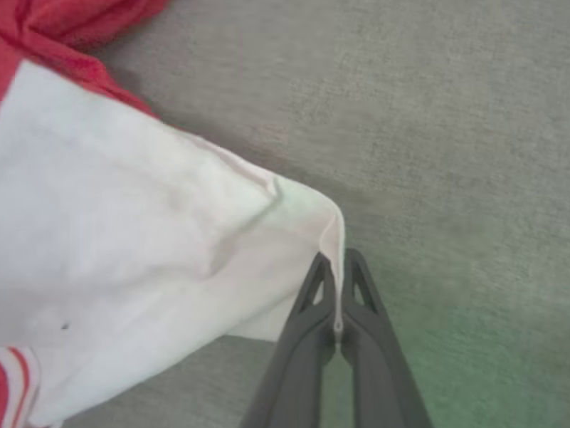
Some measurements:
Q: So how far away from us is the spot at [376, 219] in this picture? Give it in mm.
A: 140
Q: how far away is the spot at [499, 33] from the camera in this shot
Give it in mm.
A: 152
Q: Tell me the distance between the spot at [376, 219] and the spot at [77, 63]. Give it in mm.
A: 155
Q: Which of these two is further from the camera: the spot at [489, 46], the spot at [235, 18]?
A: spot at [235, 18]
